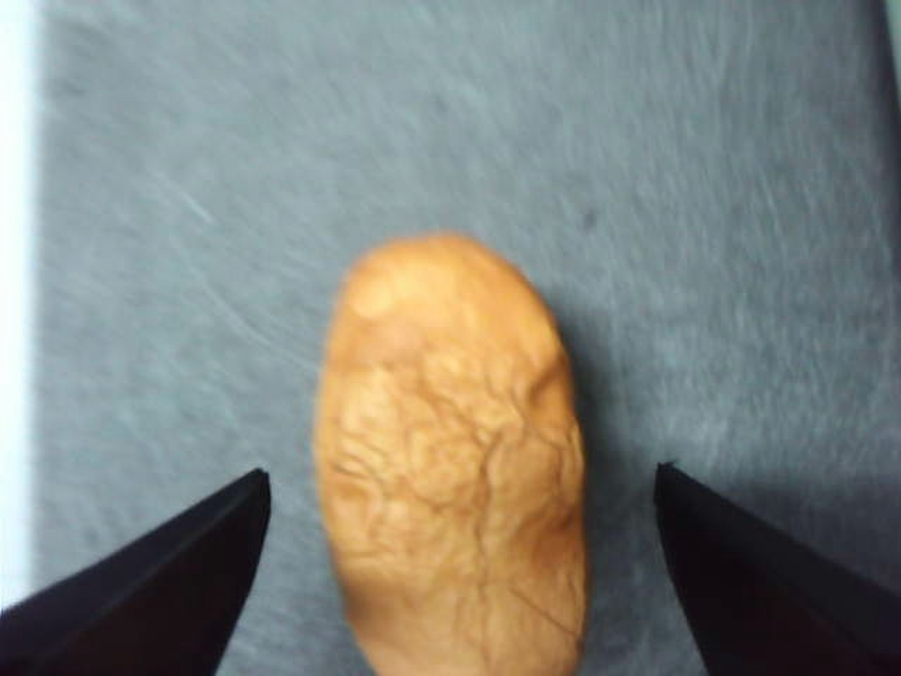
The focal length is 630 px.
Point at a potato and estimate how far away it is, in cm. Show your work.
Pixel: (451, 465)
Edge pixels: (314, 458), (585, 454)
Apparent span = sqrt((585 - 314)^2 + (458 - 454)^2) = 271 px
True span ≈ 5.0 cm
Depth = focal length * true span / apparent span = 630 * 5.0 / 271 = 11.6 cm
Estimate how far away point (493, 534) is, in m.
0.110
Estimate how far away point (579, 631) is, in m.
0.111
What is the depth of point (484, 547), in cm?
11.0
